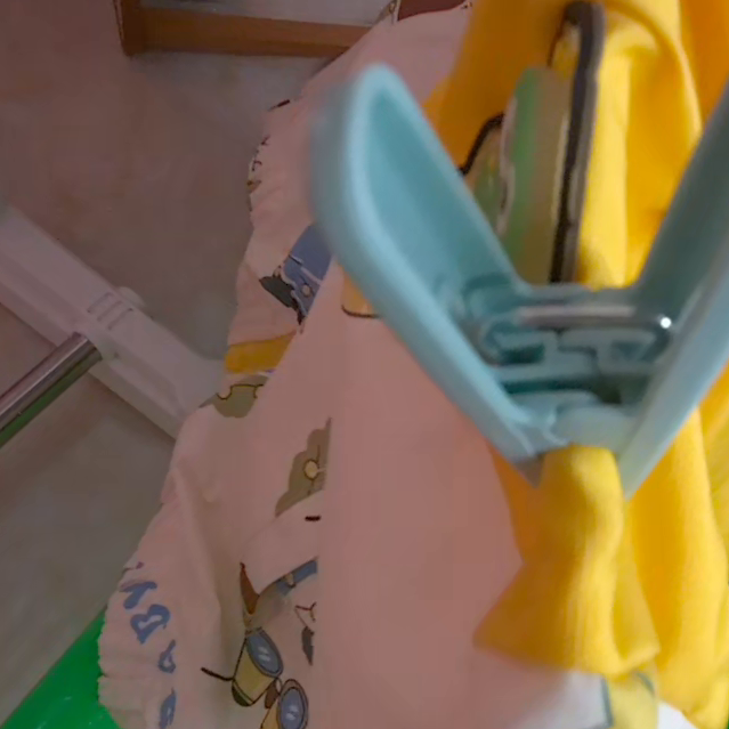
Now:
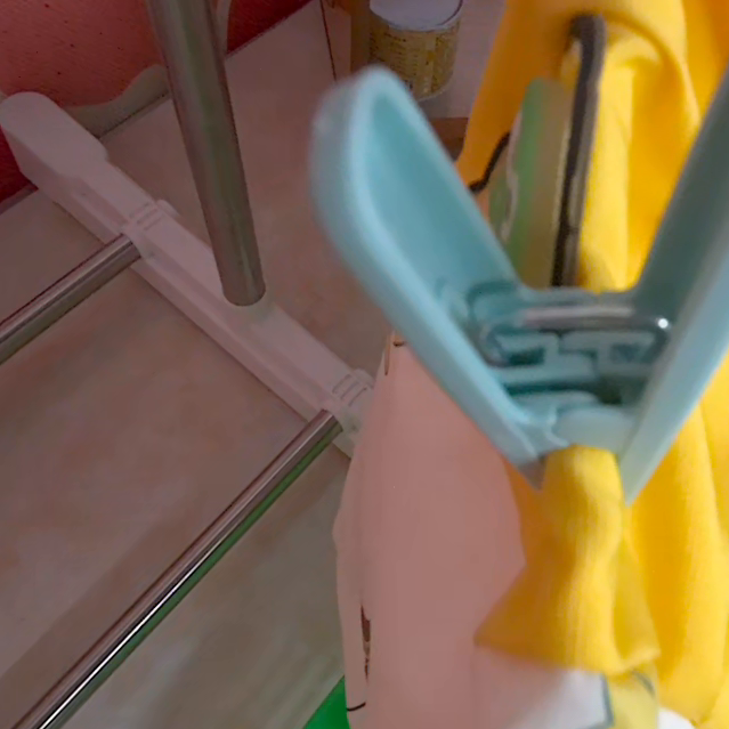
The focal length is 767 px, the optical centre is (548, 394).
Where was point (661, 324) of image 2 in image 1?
moved
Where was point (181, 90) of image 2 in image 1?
out of view
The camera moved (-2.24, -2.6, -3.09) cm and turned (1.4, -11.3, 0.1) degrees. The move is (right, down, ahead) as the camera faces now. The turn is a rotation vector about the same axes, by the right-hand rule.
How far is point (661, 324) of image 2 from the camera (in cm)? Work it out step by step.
In image 1: it moved, so can't triangulate
Depth ≈ 7.0 cm
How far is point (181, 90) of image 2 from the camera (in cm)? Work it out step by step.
In image 1: out of view, so can't triangulate
Depth ≈ 29.6 cm
